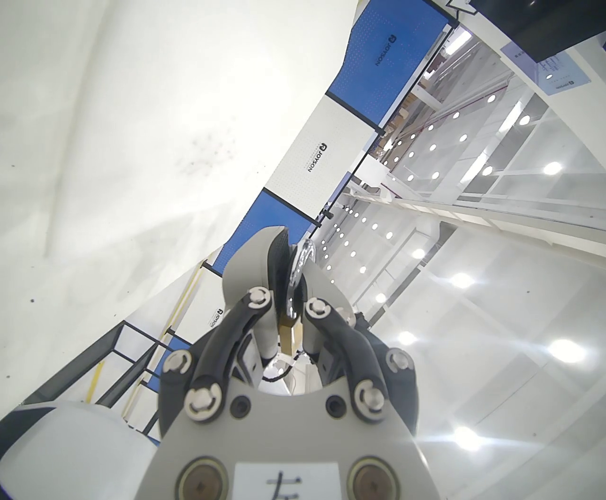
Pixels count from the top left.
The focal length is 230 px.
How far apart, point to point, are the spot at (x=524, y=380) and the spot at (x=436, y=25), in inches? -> approx. 291.6 in
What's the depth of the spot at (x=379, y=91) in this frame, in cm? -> approx. 271.4 cm
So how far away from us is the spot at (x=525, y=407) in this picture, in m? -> approx. 4.698 m
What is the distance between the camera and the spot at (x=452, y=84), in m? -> approx. 10.935 m
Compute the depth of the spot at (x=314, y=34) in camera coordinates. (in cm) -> approx. 27.2 cm
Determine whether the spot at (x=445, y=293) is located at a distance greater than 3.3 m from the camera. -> yes
